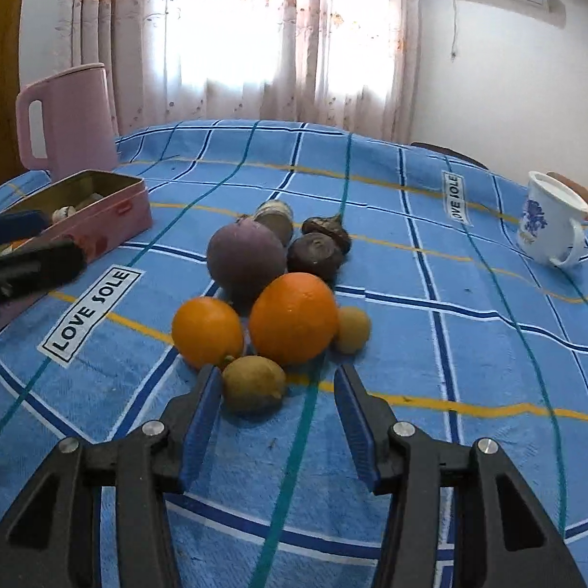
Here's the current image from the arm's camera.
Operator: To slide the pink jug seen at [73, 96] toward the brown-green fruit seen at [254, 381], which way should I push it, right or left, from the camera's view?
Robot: right
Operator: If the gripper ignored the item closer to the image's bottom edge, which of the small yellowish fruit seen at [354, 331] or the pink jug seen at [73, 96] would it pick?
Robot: the pink jug
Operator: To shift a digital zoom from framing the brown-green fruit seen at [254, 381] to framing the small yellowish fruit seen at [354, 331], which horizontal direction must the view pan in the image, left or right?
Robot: right
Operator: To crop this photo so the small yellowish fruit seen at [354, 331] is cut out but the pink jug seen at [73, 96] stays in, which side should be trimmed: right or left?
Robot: right
